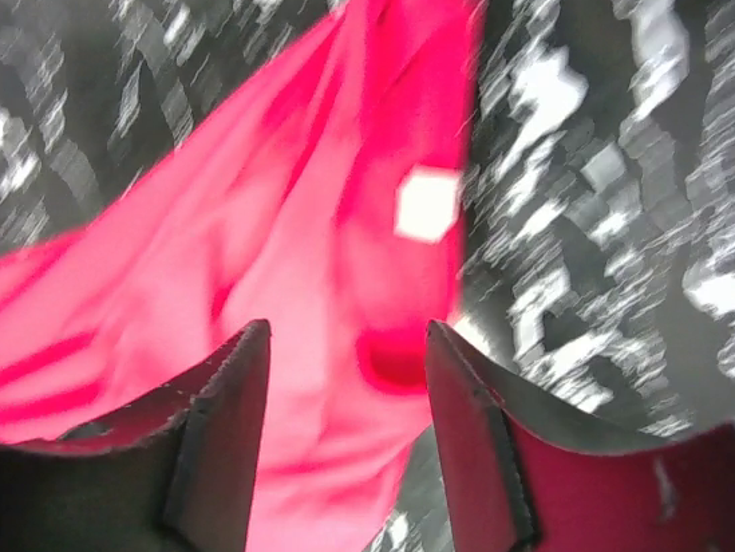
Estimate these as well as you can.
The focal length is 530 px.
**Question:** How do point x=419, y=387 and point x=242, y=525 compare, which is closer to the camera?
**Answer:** Point x=242, y=525 is in front.

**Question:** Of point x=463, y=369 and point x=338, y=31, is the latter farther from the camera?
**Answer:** Yes.

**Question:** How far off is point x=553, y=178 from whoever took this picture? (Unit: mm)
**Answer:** 269 mm from the camera.

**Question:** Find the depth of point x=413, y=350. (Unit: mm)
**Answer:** 285 mm.

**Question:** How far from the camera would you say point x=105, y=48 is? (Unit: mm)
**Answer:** Around 281 mm.

